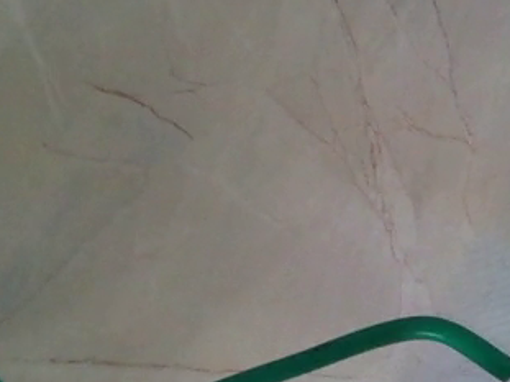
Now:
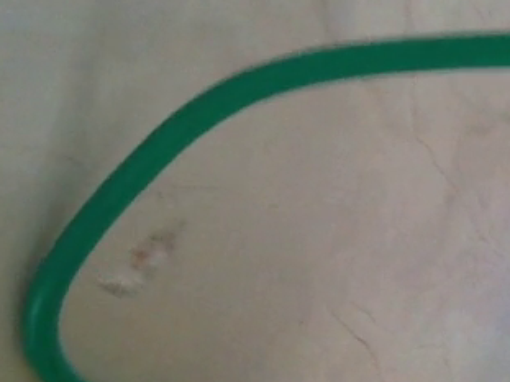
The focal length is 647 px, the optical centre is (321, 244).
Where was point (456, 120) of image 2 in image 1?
out of view
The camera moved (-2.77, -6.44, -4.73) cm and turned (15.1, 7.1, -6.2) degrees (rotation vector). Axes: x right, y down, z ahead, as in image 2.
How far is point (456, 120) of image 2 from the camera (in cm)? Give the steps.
In image 1: out of view, so can't triangulate
Depth ≈ 11.3 cm
